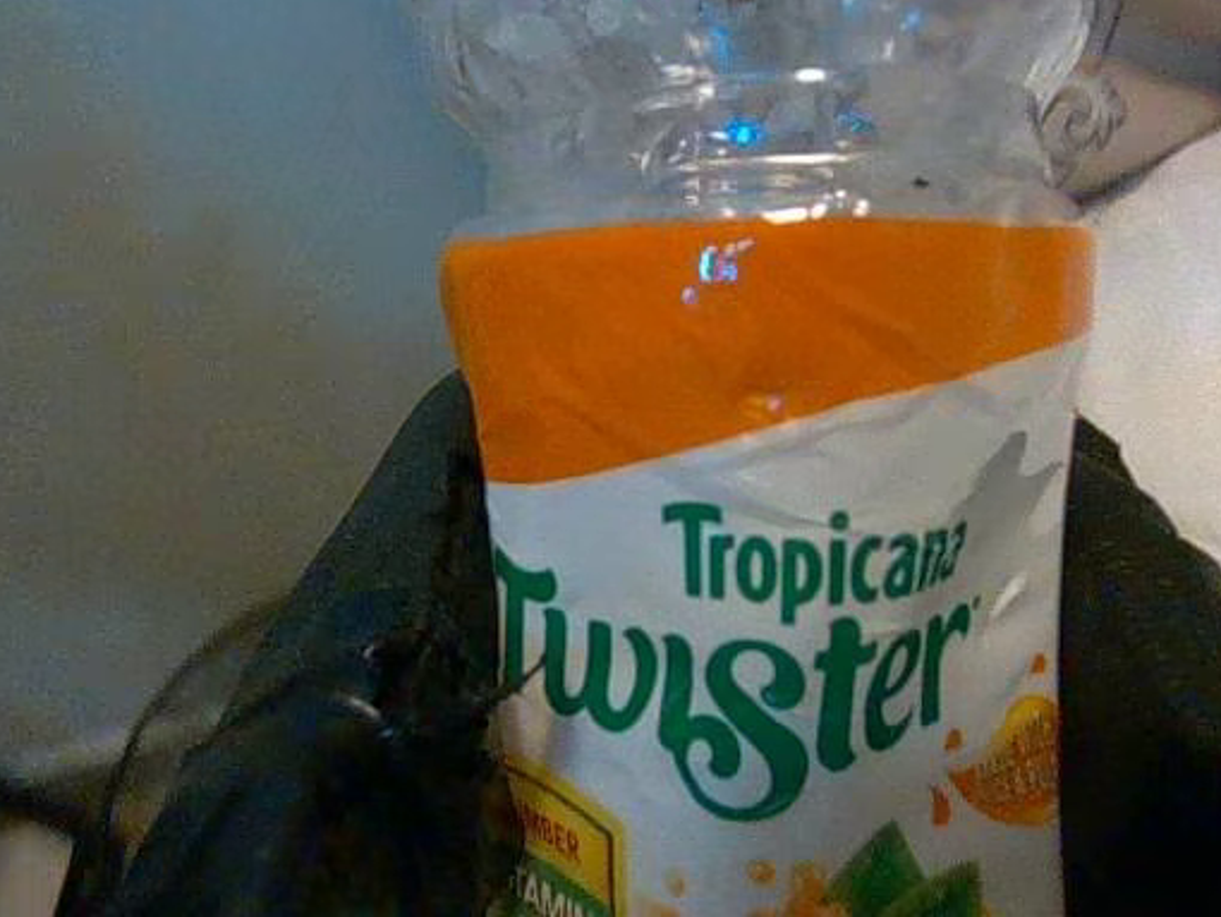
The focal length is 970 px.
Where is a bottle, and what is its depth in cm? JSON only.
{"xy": [764, 683], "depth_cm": 5.8}
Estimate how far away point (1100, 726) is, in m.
0.061
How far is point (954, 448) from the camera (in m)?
0.060
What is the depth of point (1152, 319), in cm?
22.1
